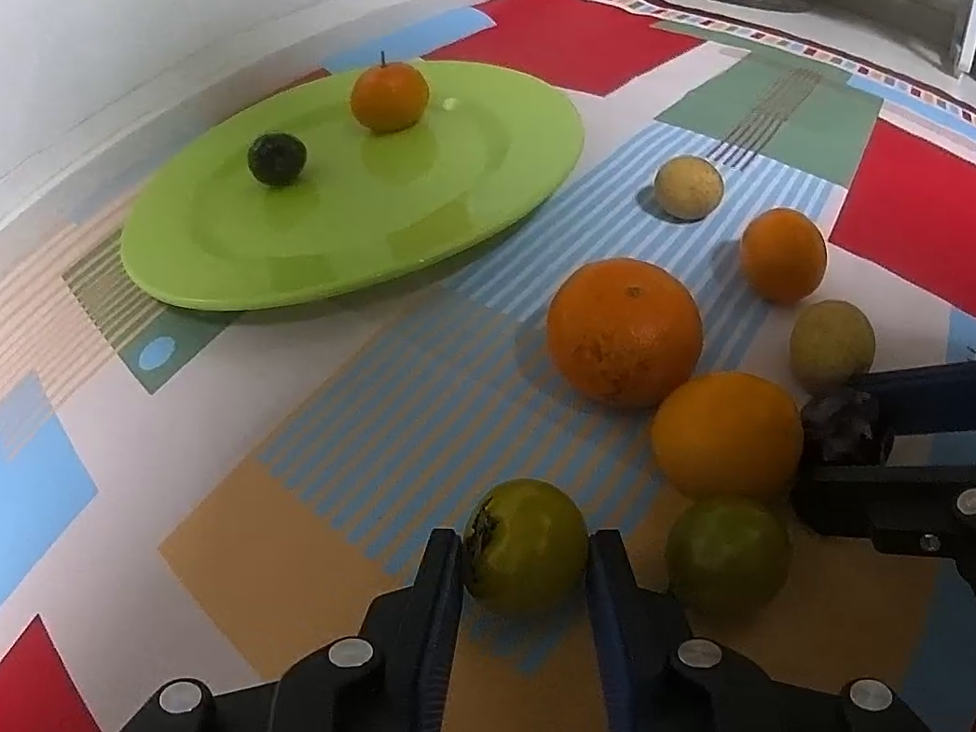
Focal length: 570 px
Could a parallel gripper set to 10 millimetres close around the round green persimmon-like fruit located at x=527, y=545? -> no
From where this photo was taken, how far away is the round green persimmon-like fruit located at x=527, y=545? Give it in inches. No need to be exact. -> 4 inches
